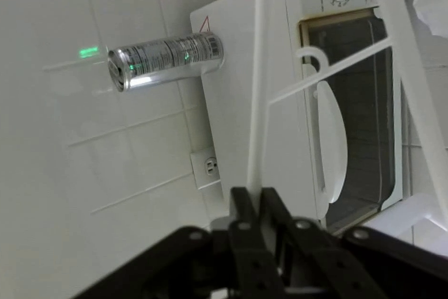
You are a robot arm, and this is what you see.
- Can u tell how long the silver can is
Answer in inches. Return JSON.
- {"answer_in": 6.4}
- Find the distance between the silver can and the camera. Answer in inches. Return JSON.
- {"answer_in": 17.9}
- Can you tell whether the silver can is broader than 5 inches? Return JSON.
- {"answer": false}
